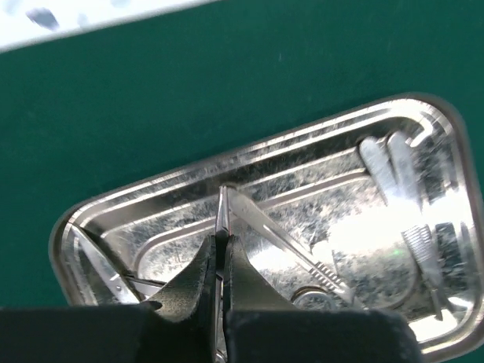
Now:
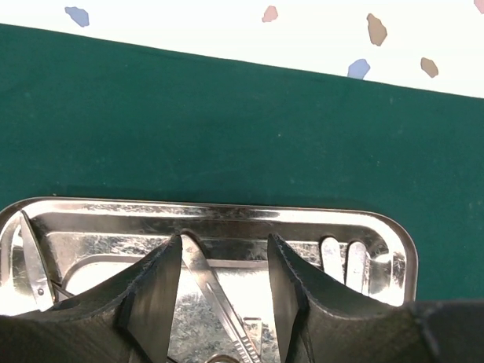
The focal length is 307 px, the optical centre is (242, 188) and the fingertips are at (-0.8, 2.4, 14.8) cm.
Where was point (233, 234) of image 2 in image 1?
[272, 171]
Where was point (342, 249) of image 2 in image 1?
[382, 146]
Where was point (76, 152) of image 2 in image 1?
[97, 151]
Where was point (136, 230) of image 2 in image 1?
[180, 201]
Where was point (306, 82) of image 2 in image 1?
out of view
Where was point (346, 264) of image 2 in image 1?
[391, 160]
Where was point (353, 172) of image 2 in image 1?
[365, 66]
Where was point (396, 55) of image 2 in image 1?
out of view
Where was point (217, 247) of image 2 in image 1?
[260, 189]
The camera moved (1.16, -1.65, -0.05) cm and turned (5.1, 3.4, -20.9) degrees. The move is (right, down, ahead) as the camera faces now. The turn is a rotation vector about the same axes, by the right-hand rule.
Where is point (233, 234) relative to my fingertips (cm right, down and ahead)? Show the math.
Same point in image 1: (272, 171)
Lens distortion: small
Without the rotation = (272, 171) rotated by (-5.1, -3.4, 20.9) degrees = (253, 206)
Disparity in y = 206 − 234 = -28 px
Pixels from centre = 206 − 188 = 18 px
Depth = (focal length × move down − pixels from centre × move ahead) / disparity = (307 × (-1.65) − 18 × (-0.05)) / (-28) = (-506.55 − (-0.9)) / (-28) = -505.65 / (-28) = 18.1 cm
Right of the camera = (x − centre x) × depth / focal length = (233 − 242) × 18.1 / 307 = -0.5 cm
Down from the camera = (y − centre y) × depth / focal length = (234 − 188) × 18.1 / 307 = 2.7 cm
From the fingertips = (right, down, depth) − fingertips = (-0.5, 2.7, 18.1) − (-0.8, 2.4, 14.8) = (0.3, 0.3, 3.3) cm
Between the fingers? no
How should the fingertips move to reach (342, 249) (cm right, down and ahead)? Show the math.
Same point in image 1: (382, 146)
Lens distortion: small
Without the rotation = (382, 146) rotated by (-5.1, -3.4, 20.9) degrees = (361, 222)
Disparity in y = 222 − 249 = -27 px
Pixels from centre = 222 − 188 = 34 px
Depth = (focal length × move down − pixels from centre × move ahead) / disparity = (307 × (-1.65) − 34 × (-0.05)) / (-27) = (-506.55 − (-1.7)) / (-27) = -504.85 / (-27) = 18.7 cm
Right of the camera = (x − centre x) × depth / focal length = (342 − 242) × 18.7 / 307 = 6.1 cm
Down from the camera = (y − centre y) × depth / focal length = (249 − 188) × 18.7 / 307 = 3.7 cm
From the fingertips = (right, down, depth) − fingertips = (6.1, 3.7, 18.7) − (-0.8, 2.4, 14.8) = (6.9, 1.3, 3.9) cm
Between the fingers? no
